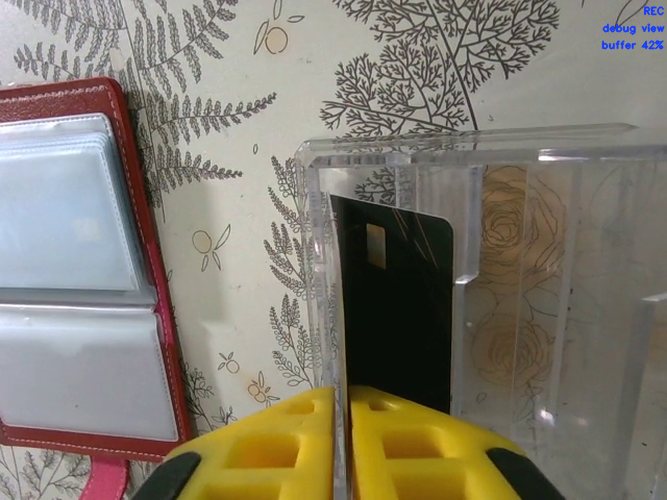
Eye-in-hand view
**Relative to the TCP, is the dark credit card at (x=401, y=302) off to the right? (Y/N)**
Y.

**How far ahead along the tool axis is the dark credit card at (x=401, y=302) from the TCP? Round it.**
Approximately 1 centimeter.

